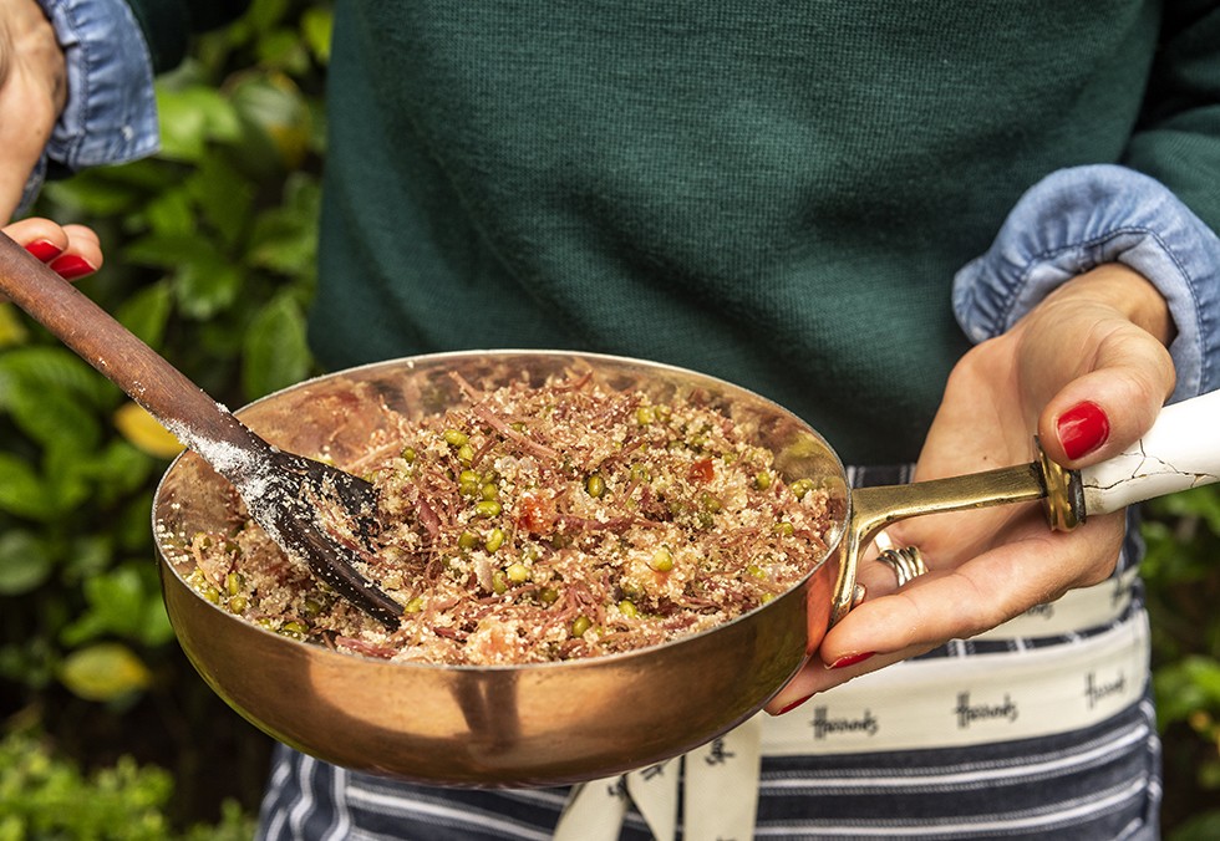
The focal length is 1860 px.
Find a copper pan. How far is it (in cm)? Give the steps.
Pixel: (552, 693)
Opposite edges: (178, 631), (1081, 513)
Span in pixels = √((1081 - 178)² + (631 - 513)²) = 911 px
Real span ≈ 24.1 cm
Distance from the camera = focal length × real span / span in pixels = 1860 × 24.1 / 911 = 49.2 cm
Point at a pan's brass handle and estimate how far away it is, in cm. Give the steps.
Pixel: (952, 500)
Opposite edges: (843, 543), (1074, 473)
Span in pixels = √((1074 - 843)² + (543 - 473)²) = 241 px
Real span ≈ 6.9 cm
Distance from the camera = focal length × real span / span in pixels = 1860 × 6.9 / 241 = 53.3 cm
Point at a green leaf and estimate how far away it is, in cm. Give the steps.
Pixel: (121, 606)
Opposite edges: (60, 637), (158, 587)
Span in pixels = √((158 - 60)² + (637 - 587)²) = 110 px
Real span ≈ 5.9 cm
Distance from the camera = focal length × real span / span in pixels = 1860 × 5.9 / 110 = 99.8 cm
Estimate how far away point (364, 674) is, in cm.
46.9
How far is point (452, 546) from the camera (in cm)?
54.0
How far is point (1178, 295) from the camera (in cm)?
61.4
